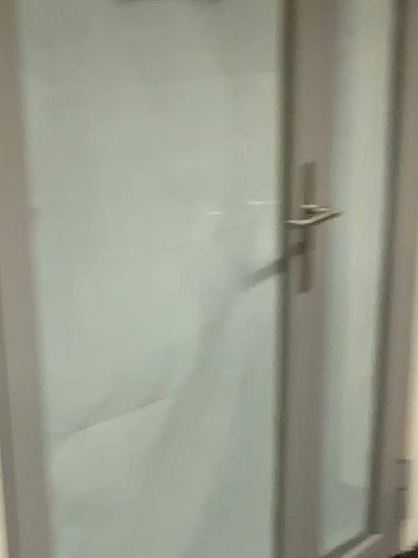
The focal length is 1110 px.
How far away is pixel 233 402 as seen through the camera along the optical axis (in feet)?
7.85

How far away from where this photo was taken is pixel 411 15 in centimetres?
274

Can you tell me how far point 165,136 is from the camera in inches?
83.0

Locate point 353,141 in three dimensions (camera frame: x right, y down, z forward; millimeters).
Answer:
(329, -311, 2624)

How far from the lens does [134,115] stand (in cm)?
204

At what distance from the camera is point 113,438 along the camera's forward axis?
2.10 metres

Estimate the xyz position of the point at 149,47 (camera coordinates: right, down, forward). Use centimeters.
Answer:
(-11, -42, 208)

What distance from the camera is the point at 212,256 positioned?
88.0 inches

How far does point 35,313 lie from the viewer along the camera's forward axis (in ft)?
6.11

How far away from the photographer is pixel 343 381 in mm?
2843

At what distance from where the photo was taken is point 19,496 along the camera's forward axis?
1.84 metres
